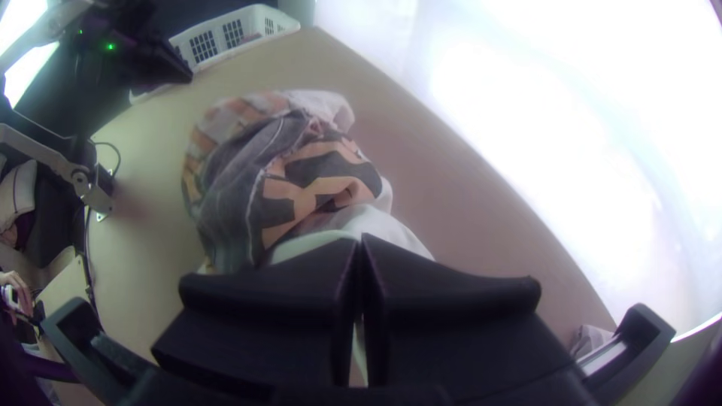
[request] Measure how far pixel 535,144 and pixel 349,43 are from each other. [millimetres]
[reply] 786mm
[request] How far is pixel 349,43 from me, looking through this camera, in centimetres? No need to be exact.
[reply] 96cm
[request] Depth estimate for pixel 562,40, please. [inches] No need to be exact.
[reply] 14in
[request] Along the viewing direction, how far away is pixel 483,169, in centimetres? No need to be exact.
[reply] 43cm
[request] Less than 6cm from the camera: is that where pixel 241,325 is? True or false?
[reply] True
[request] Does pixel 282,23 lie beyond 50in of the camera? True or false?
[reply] False
